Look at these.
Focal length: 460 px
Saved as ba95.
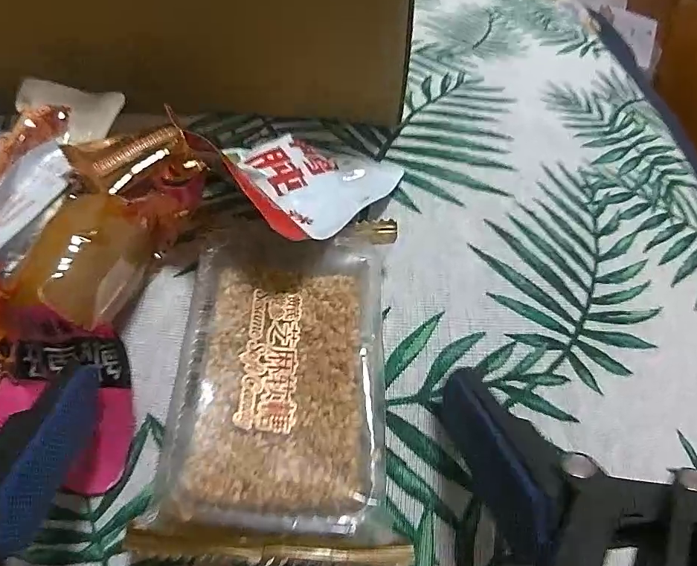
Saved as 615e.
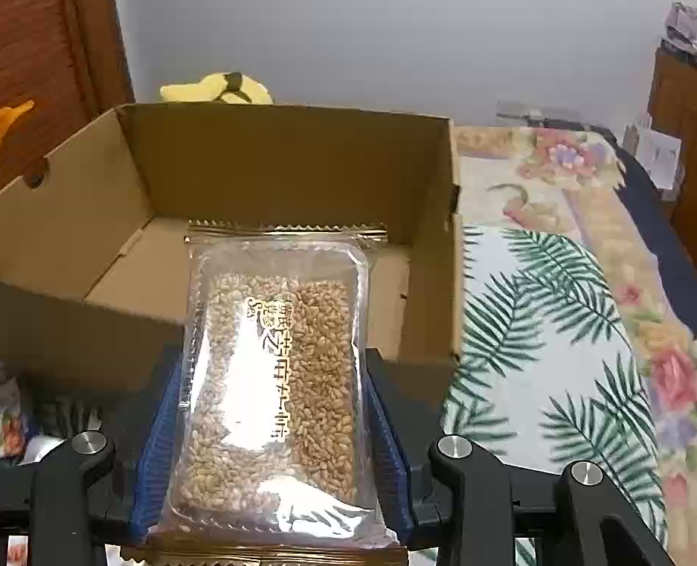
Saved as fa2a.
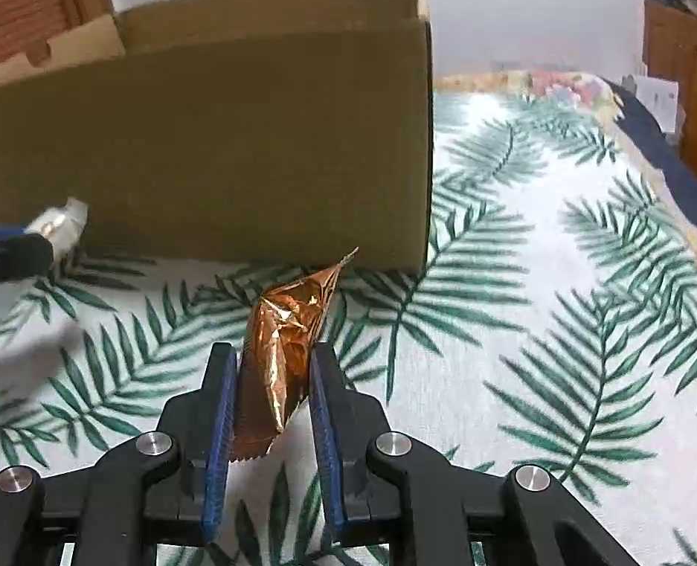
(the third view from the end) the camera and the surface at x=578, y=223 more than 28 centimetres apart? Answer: no
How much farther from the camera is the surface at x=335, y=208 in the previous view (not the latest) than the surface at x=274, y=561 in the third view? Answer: 26.9 centimetres
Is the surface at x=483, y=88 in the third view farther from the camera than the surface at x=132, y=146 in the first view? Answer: yes
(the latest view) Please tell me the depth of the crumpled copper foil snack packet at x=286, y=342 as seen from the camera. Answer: 11.3 centimetres
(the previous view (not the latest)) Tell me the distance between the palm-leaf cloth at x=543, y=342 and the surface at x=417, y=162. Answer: 17.3 centimetres
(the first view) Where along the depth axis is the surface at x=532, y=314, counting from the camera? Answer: 14.6 centimetres
